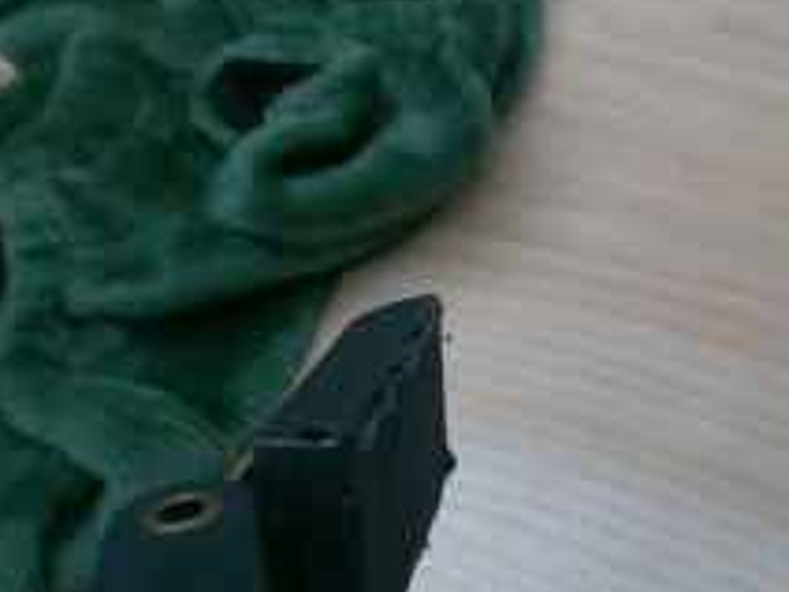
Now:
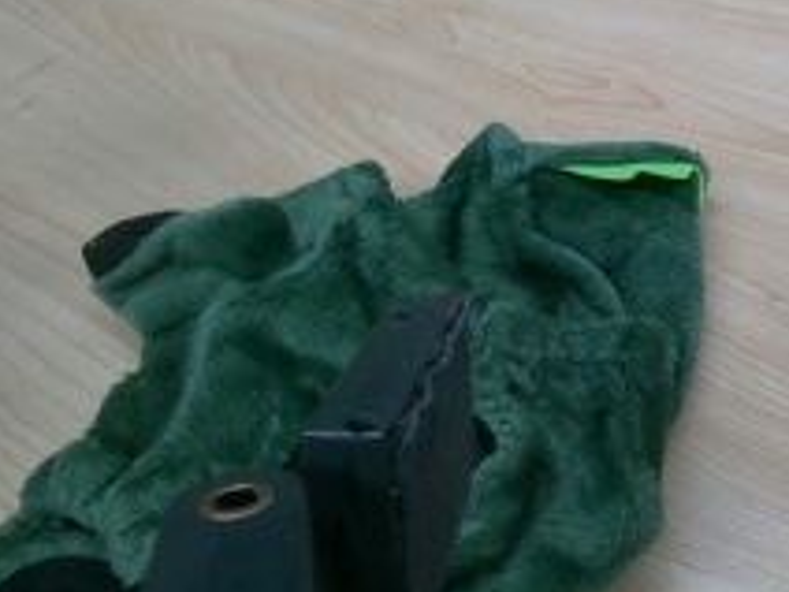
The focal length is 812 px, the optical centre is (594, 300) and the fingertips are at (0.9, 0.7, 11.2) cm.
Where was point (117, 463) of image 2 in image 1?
out of view
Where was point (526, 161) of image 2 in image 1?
out of view
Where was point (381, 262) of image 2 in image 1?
[246, 4]
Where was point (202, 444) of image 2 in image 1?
[73, 121]
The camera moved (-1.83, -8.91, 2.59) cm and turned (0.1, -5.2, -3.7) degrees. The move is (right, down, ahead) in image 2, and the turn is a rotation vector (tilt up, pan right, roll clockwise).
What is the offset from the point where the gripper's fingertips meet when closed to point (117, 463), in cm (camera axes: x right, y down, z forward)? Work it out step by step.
In image 1: out of view, so can't triangulate
Depth: about 19.6 cm
Right of the camera = (x - centre x) * depth / focal length = (117 - 594) * 19.6 / 812 = -11.5 cm
Down from the camera = (y - centre y) * depth / focal length = (463 - 300) * 19.6 / 812 = 3.9 cm
Offset = (right, down, depth) - fingertips = (-11.5, 3.9, 19.6) - (0.9, 0.7, 11.2) = (-12.4, 3.2, 8.4) cm
Would closing now pinch that exact spot? no
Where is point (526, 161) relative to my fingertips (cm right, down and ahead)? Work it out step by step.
In image 1: out of view, so can't triangulate
Depth: about 25.2 cm
Right of the camera = (x - centre x) * depth / focal length = (526 - 594) * 25.2 / 812 = -2.1 cm
Down from the camera = (y - centre y) * depth / focal length = (161 - 300) * 25.2 / 812 = -4.3 cm
Offset = (right, down, depth) - fingertips = (-2.1, -4.3, 25.2) - (0.9, 0.7, 11.2) = (-3.0, -5.0, 14.0) cm
Would closing now pinch that exact spot? no
